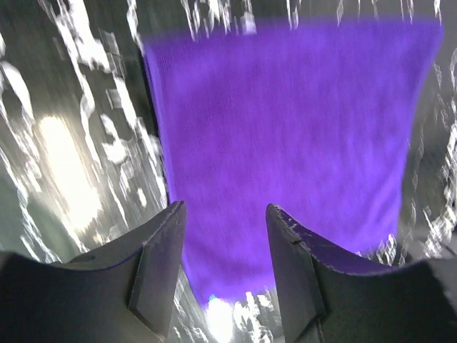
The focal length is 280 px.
the purple towel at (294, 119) L/R of the jaws: Right.
gripper advance to level with the purple towel: 13.6 cm.
